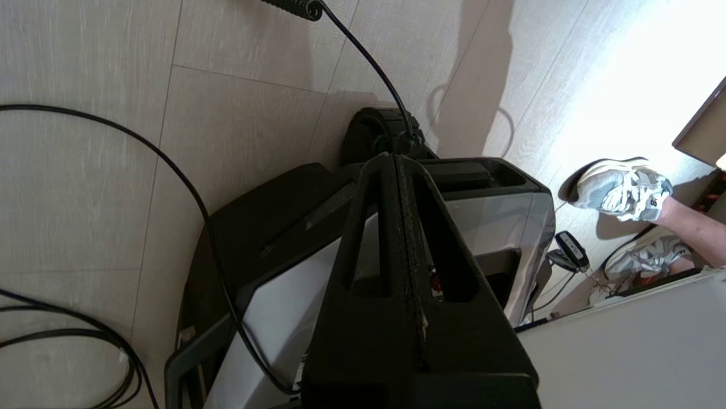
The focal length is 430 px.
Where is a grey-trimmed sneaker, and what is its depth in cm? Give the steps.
Pixel: (622, 190)
Opposite edges: (583, 174), (664, 199)
Apparent size = √((664 − 583)² + (199 − 174)²) = 85 px
True size ≈ 19.6 cm
Distance = focal length × true size ÷ apparent size = 430 × 19.6 ÷ 85 = 99.2 cm
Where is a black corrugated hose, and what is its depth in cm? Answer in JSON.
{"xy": [306, 7], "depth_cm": 42.5}
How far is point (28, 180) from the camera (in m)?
0.515
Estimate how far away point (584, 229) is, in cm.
113.5
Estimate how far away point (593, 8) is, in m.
0.720
